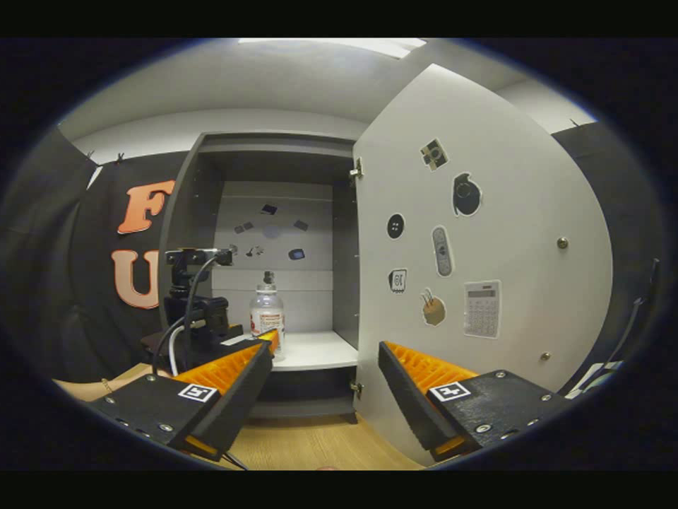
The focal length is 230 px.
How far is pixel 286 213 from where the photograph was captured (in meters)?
0.750

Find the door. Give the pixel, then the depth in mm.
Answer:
[492,234], 155 mm

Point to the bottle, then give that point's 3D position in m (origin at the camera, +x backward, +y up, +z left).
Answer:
(266, 311), at (-0.402, -0.124, 0.138)

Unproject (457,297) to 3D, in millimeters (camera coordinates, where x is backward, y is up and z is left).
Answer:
(-192, -46, -115)

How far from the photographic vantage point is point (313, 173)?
0.668 meters

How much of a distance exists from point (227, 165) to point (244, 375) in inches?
24.53

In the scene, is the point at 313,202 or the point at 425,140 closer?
the point at 425,140

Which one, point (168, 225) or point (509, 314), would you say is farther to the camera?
point (168, 225)

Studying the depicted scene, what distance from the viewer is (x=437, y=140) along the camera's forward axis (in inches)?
8.36

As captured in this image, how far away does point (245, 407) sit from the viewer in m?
0.079

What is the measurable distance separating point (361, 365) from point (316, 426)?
281mm

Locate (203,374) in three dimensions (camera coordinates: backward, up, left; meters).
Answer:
(-0.083, -0.069, 0.068)

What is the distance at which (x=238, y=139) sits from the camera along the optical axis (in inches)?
17.91

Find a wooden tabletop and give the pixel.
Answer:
[308, 445]

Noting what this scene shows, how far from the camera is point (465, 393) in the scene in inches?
2.47

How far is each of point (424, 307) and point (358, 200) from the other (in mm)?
301

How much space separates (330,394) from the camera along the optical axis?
55.4cm

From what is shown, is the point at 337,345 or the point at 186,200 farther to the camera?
the point at 337,345

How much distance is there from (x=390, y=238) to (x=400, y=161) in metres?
0.133

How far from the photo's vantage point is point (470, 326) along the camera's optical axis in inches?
6.68
